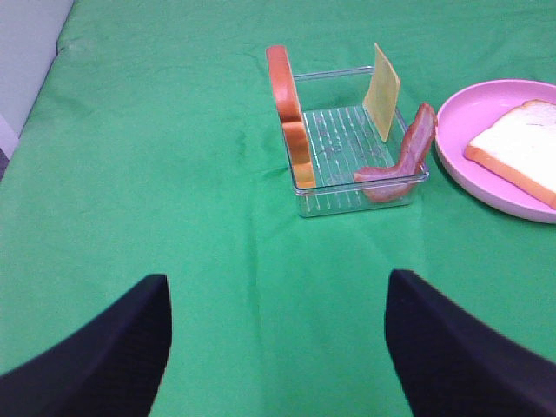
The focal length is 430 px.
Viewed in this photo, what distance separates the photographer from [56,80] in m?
0.63

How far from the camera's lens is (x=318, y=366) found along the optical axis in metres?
0.35

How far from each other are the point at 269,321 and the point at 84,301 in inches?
6.73

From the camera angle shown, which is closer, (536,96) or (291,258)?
(291,258)

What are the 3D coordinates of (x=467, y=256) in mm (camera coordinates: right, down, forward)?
(181, 64, 408)

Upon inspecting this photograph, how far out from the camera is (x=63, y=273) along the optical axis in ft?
1.36

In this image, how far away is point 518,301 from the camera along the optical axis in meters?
0.38

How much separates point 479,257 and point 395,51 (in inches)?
14.01

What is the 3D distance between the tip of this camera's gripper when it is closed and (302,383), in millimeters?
251

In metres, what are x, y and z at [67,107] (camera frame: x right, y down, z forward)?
(-0.283, -0.111, 0.586)

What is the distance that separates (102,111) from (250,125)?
0.669ft

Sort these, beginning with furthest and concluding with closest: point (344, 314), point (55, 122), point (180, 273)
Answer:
point (55, 122), point (180, 273), point (344, 314)

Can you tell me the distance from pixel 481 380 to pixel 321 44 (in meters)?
0.65

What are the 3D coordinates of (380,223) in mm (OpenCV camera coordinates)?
(106, 35, 437)

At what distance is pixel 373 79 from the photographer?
51.5 cm

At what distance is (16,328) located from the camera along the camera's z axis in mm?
380

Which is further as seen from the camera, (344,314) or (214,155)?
(214,155)

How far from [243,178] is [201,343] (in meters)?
0.19

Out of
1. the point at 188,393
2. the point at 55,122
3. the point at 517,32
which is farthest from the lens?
the point at 517,32

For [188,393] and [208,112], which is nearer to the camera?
[188,393]

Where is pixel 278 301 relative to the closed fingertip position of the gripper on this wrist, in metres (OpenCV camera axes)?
(0.002, 0.069, 0.265)

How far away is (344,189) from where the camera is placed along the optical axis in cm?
42.1

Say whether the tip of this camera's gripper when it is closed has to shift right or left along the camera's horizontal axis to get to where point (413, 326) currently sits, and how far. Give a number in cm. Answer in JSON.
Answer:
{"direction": "right", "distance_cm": 3.2}

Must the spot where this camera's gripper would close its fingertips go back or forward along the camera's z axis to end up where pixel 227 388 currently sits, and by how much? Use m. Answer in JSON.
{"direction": "forward", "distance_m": 0.219}

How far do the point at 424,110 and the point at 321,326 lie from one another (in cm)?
22.3

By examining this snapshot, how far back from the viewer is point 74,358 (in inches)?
3.02

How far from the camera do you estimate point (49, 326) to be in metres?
0.38
